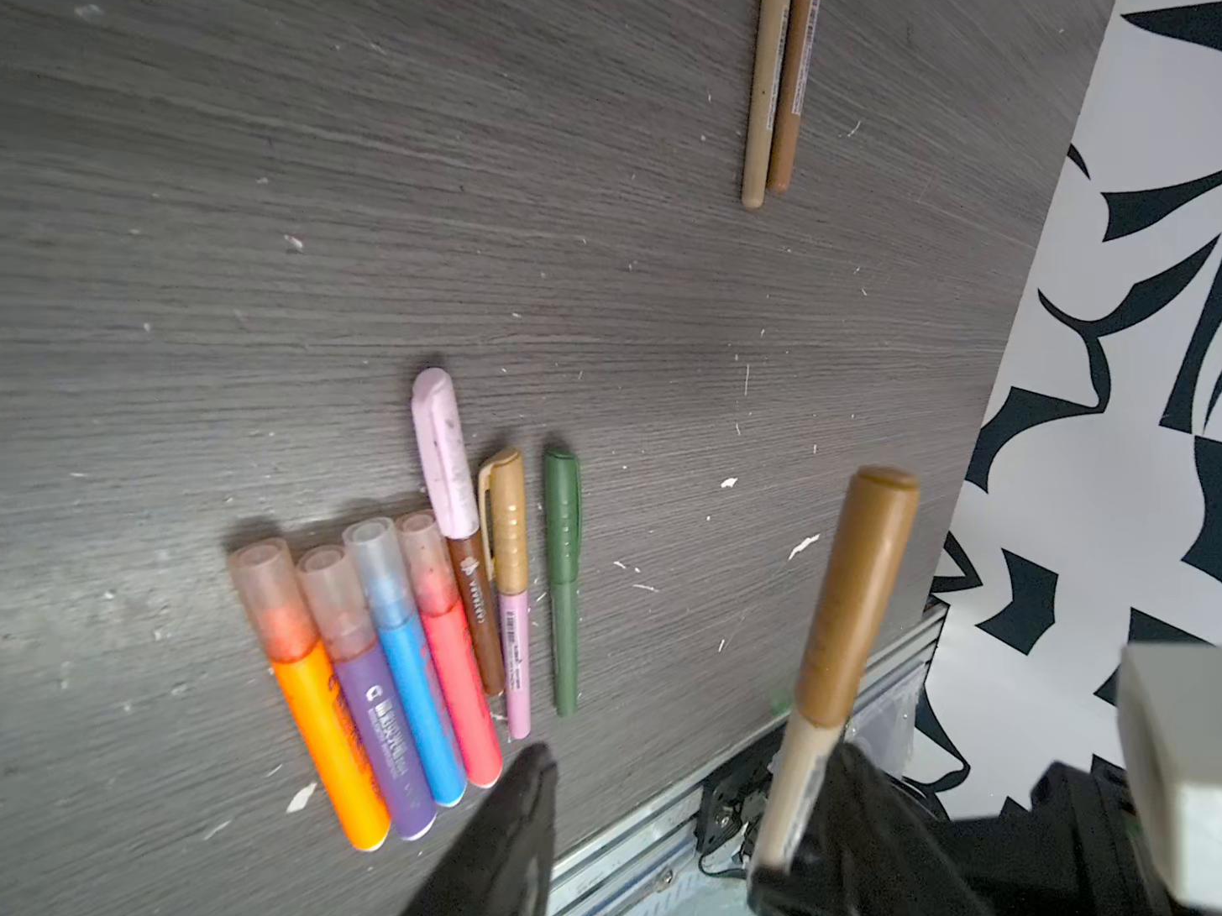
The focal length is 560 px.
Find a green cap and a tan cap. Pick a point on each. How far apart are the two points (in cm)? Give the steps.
Green cap: at (561, 468), depth ~ 23.2 cm
Tan cap: at (506, 468), depth ~ 21.3 cm
Gap across the image ~ 1.7 cm
Depth gap = 23.2 - 21.3 = 1.9 cm
Distance = sqrt(gap across the image**2 + depth gap**2) = sqrt(1.7**2 + 1.9**2) = 2.5 cm
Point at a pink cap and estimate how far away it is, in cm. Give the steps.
Location: (443, 458)
Edges: (425, 369), (461, 538)
Span in pixels = sqrt((461 - 425)**2 + (538 - 369)**2) = 173 px
Real span ~ 5.9 cm
Depth = focal length * real span / span in pixels = 560 * 5.9 / 173 = 19.1 cm
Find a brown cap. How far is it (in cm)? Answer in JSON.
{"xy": [880, 499], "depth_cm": 10.1}
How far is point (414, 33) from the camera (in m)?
0.162
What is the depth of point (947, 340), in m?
0.466
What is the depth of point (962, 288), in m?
0.452
